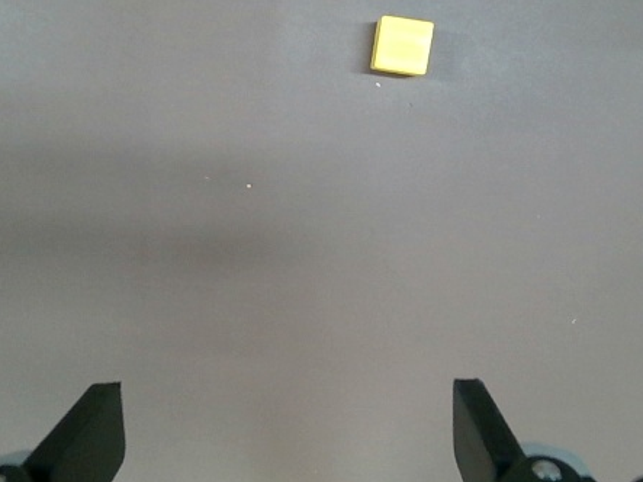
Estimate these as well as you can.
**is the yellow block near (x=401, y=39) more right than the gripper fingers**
Yes

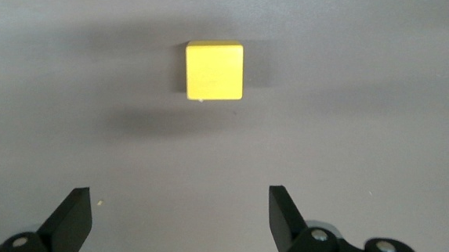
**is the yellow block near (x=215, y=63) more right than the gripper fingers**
Yes

